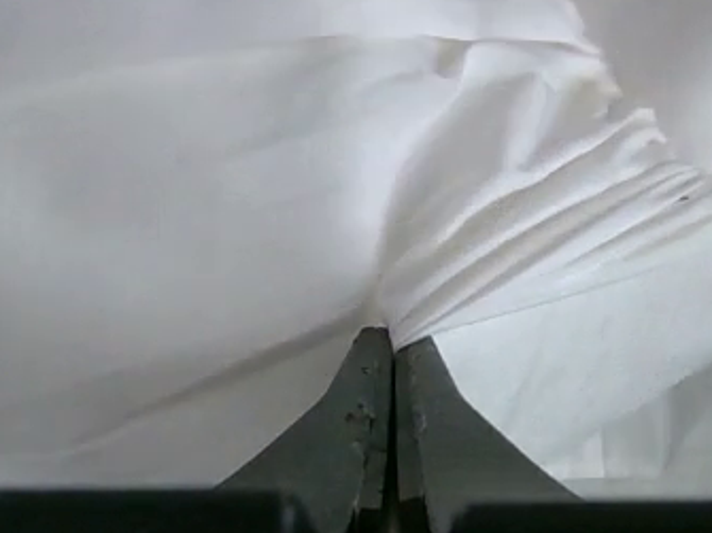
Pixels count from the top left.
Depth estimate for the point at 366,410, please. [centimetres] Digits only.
10.2
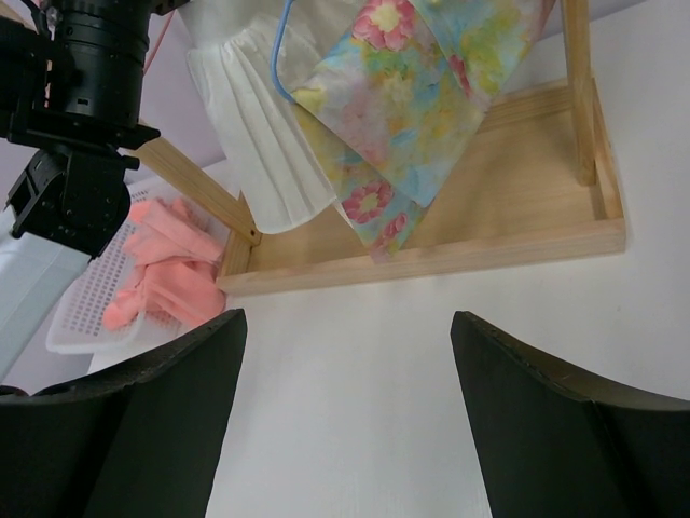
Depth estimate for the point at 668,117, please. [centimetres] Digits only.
47.0
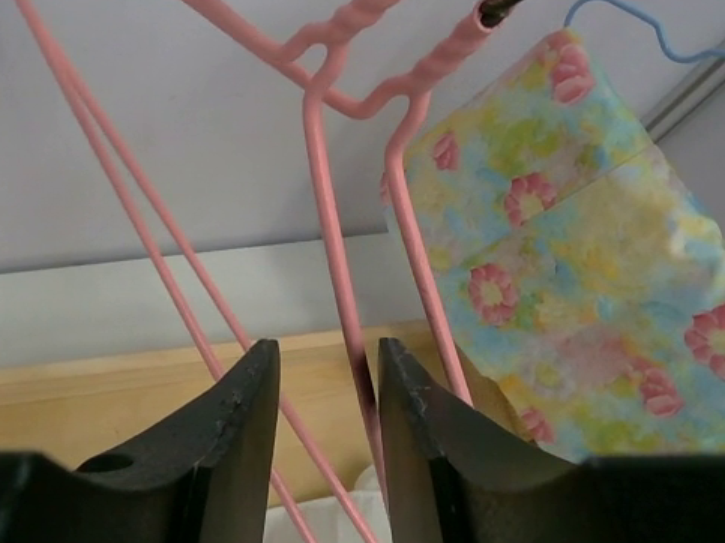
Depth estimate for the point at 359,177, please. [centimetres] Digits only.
63.4
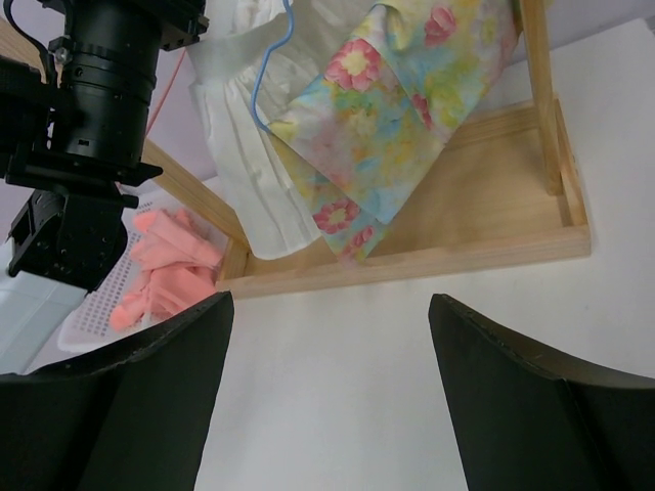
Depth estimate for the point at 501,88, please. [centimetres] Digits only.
59.7
